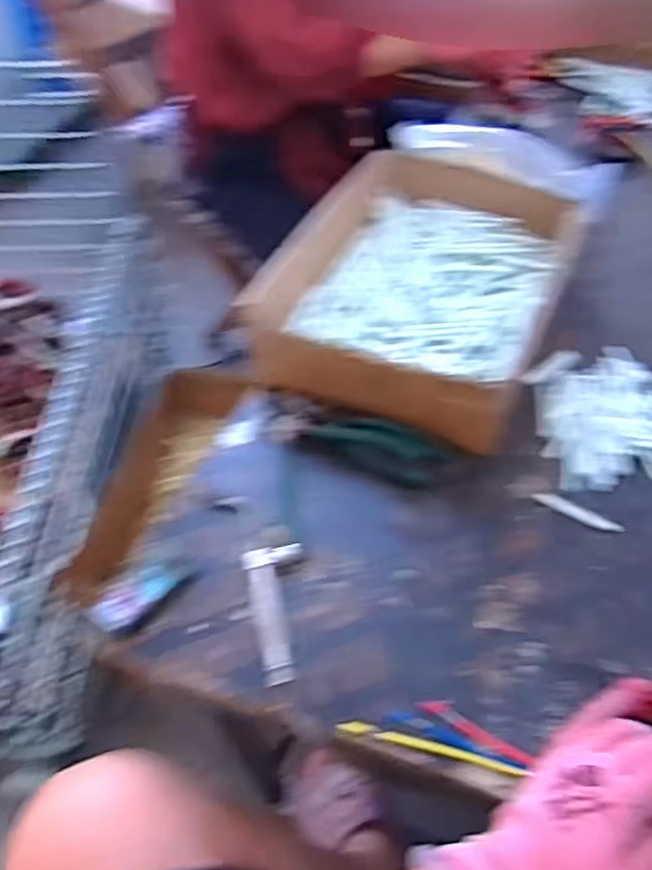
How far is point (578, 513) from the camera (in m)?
0.57
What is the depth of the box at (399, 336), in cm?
69.0
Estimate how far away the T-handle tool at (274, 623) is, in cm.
49.5
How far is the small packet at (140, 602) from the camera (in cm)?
49.5
